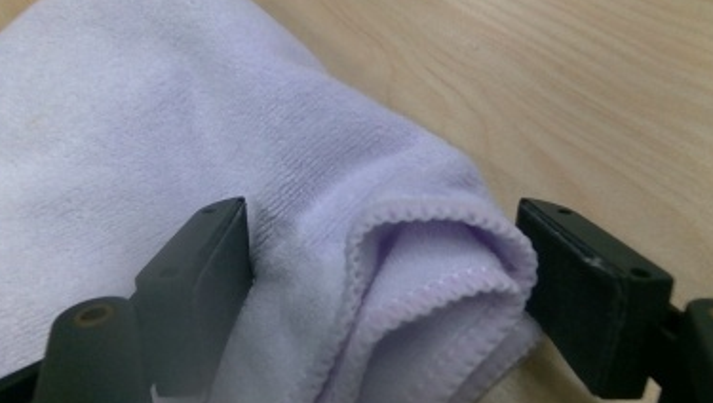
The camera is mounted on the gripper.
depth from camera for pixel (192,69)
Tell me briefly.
The distance between the lens and pixel (192,69) is 146 millimetres.

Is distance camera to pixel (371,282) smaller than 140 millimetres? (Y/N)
Y

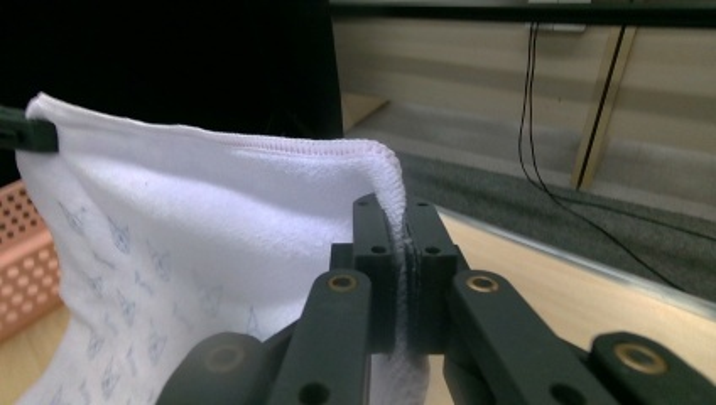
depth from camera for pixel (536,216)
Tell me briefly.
The distance between the lens and pixel (536,216) is 1318 millimetres.

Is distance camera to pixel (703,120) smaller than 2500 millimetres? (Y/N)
Y

